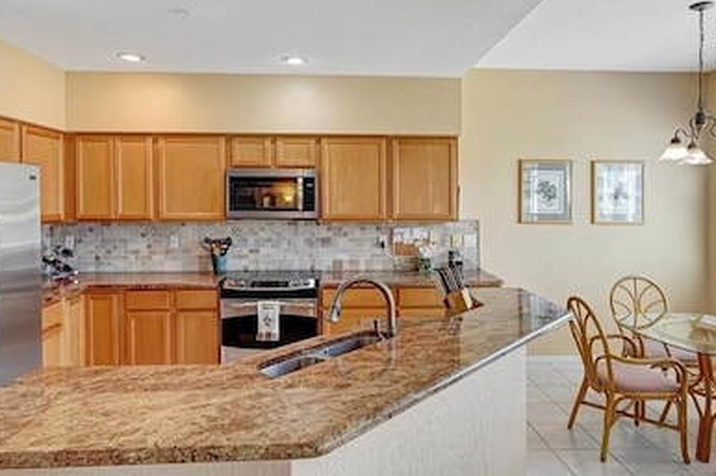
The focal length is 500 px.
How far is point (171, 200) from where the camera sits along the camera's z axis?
4.15m

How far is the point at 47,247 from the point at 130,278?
0.79 metres

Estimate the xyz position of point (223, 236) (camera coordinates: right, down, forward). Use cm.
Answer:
(-120, -4, 451)

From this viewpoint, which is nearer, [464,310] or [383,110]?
[464,310]

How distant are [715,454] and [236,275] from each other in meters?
3.52

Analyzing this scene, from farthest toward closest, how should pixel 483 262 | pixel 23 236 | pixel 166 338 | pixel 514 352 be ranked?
pixel 483 262
pixel 166 338
pixel 23 236
pixel 514 352

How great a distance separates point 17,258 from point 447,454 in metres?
2.41

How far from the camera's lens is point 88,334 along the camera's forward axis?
3.89 metres

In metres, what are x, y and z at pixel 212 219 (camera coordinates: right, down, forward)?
(-1.20, -0.17, 4.17)

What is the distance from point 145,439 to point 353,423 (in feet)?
1.47

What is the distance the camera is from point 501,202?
15.3ft

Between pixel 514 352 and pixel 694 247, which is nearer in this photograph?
pixel 514 352

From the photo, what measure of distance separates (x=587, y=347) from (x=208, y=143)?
125 inches

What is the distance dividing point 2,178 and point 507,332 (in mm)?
2584

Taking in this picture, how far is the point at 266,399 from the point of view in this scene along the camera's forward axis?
136 cm

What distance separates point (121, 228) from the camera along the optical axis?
4.43 metres

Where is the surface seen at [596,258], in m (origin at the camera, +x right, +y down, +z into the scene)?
(2.21, 0.17, 4.71)

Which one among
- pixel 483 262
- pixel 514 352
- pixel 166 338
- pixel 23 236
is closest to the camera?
pixel 514 352

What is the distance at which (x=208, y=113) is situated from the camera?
4.07m

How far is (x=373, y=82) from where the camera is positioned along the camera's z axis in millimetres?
4117

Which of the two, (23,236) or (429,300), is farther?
(429,300)

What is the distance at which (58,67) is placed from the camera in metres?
3.83

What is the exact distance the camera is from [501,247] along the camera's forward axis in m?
4.69
